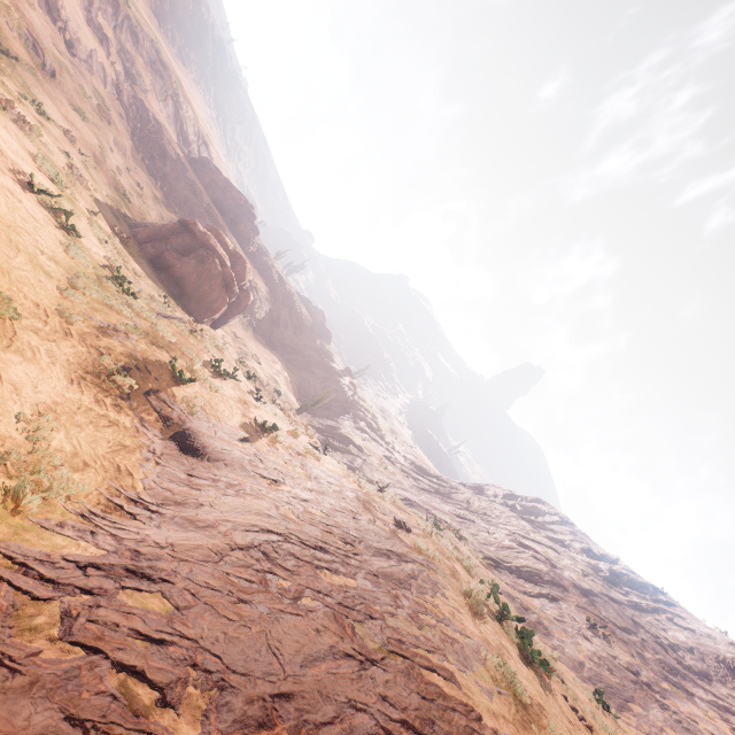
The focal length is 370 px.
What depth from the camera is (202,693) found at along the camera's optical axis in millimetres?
3225

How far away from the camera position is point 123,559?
13.9 ft

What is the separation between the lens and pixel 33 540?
397 centimetres

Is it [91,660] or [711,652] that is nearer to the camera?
[91,660]

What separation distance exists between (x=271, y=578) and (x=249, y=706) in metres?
1.80

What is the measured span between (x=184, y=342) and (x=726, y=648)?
4123 centimetres

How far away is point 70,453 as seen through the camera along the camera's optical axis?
18.8 ft

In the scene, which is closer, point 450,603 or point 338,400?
point 450,603

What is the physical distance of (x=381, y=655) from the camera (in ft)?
15.1

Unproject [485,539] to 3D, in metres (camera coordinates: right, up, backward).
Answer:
(8.63, -12.58, -26.94)

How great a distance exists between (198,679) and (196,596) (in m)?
0.96

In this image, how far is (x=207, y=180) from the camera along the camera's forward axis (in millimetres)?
49188

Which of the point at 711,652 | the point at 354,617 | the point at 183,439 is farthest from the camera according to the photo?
the point at 711,652

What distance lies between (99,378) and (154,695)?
648cm

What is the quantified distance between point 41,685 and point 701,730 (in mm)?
22337

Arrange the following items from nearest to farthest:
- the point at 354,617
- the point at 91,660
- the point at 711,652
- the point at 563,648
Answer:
1. the point at 91,660
2. the point at 354,617
3. the point at 563,648
4. the point at 711,652

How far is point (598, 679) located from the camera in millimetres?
14148

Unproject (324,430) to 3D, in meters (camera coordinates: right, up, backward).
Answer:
(-4.67, -6.79, -39.88)

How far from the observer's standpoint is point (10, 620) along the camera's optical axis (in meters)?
3.05

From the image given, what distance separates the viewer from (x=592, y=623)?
2041 centimetres

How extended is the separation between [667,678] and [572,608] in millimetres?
5098

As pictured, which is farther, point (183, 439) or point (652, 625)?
point (652, 625)

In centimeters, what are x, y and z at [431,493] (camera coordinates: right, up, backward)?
(749, -1478, -4319)
